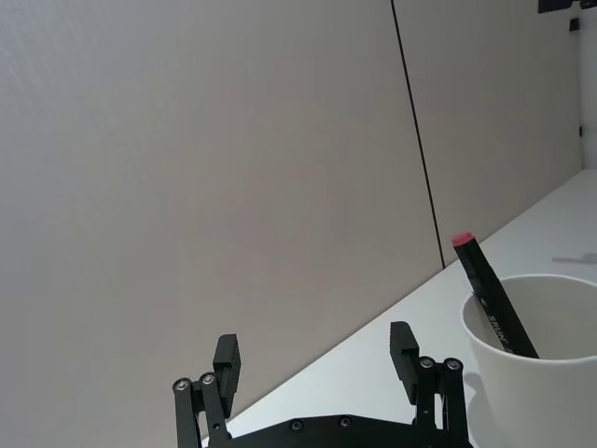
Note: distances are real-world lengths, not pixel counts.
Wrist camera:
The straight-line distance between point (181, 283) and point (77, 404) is twelve centimetres.
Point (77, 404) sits twenty-nine centimetres from the camera.
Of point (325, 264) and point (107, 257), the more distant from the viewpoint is point (325, 264).
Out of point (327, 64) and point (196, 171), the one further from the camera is point (327, 64).
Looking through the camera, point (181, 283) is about thirty-two centimetres away.
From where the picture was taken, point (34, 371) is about twenty-seven centimetres away.
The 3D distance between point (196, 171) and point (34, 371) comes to nineteen centimetres.
